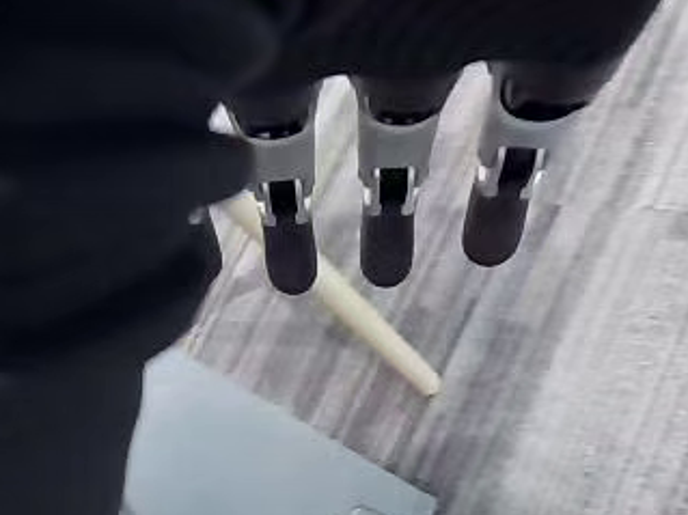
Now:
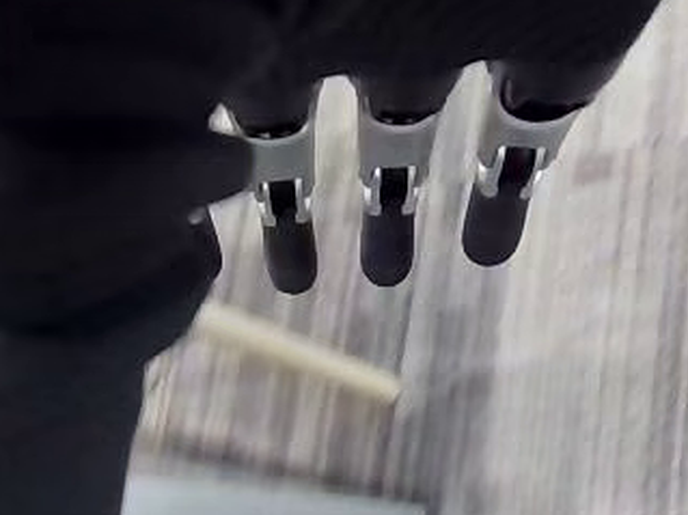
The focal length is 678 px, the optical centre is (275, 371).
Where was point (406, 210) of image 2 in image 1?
on the gripper
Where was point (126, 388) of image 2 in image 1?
on the gripper
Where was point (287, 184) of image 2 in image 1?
on the gripper
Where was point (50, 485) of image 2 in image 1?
on the gripper
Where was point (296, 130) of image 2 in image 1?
on the gripper
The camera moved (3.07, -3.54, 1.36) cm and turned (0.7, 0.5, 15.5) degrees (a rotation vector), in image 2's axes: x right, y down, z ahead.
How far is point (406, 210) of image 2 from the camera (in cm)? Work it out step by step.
Same point in image 1: it moves with the camera, so can't triangulate
Estimated depth ≈ 17.9 cm
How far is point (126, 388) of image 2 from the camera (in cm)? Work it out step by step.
Same point in image 1: it moves with the camera, so can't triangulate
Estimated depth ≈ 6.9 cm
